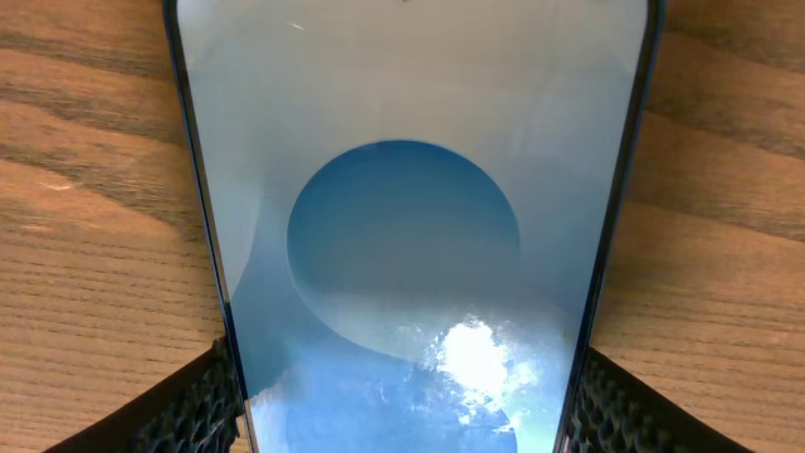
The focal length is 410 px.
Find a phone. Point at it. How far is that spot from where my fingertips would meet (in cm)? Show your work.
Where the fingertips would meet: at (401, 371), depth ≈ 9.5 cm
Phone: at (411, 126), depth ≈ 6.9 cm
Ahead = object depth - fingertip depth = 6.9 - 9.5 = -2.6 cm
Right of the fingertips ≈ 0.2 cm
Down from the fingertips ≈ -5.1 cm
Distance = √(ahead² + right² + down²) = √((-2.6)² + 0.2² + (-5.1)²) = 5.7 cm
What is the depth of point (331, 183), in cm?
7.3
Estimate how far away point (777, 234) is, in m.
0.082
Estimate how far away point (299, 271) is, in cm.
7.9
